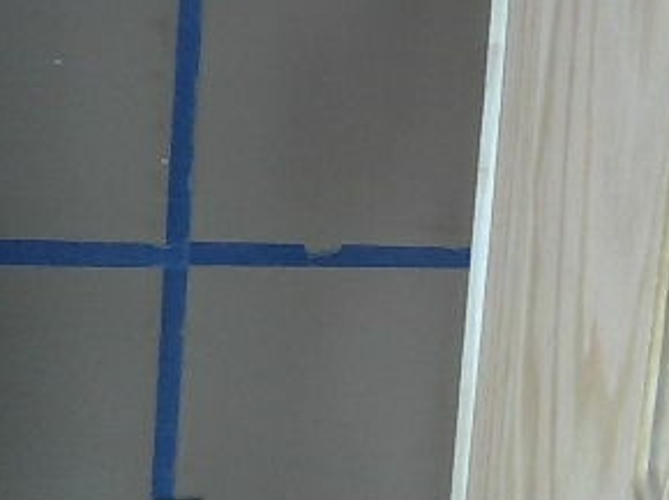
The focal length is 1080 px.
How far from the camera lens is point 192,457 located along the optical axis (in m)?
0.461

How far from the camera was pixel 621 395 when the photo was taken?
0.373 m

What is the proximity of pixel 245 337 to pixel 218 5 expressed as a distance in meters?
0.136

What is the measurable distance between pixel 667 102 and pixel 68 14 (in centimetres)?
22.5

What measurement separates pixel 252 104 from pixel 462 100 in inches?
3.72

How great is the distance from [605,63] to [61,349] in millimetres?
237

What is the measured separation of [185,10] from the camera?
43.5cm

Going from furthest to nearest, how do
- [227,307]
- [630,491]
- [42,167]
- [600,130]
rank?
[227,307], [42,167], [600,130], [630,491]

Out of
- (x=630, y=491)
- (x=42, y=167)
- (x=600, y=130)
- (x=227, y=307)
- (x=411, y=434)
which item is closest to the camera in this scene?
(x=630, y=491)

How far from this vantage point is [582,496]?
15.59 inches

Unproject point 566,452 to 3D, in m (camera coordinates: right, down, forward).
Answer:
(0.089, 0.078, 0.408)

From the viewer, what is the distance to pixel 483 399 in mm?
474

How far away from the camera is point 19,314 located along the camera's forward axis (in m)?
0.431

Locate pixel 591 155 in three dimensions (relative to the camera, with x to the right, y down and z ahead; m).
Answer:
(0.096, -0.035, 0.396)

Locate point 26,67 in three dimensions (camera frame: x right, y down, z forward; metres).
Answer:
(-0.114, -0.068, 0.420)

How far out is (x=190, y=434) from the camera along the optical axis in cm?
45.9

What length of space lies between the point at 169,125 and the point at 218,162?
0.079ft

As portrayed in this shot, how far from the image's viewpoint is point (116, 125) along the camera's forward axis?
433 millimetres

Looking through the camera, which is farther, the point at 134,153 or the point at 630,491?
the point at 134,153

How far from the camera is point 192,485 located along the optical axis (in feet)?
1.519

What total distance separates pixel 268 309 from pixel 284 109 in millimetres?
84

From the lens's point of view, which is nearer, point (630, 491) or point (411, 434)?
point (630, 491)
